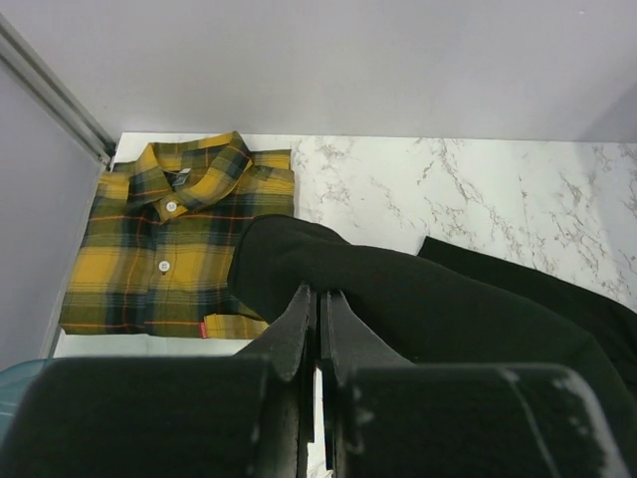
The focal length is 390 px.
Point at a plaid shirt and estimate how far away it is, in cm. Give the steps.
Location: (166, 223)
Endpoints: (160, 335), (205, 140)
Size in pixels = √((205 − 160)² + (335 − 140)²) = 200 px
True size ≈ 26.2 cm
Distance from the camera = focal length × true size ÷ size in pixels = 390 × 26.2 ÷ 200 = 51.1 cm
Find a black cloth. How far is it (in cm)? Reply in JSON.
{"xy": [611, 323], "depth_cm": 44.0}
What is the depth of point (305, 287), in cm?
13.3
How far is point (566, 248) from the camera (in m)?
0.49
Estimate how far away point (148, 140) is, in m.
0.58
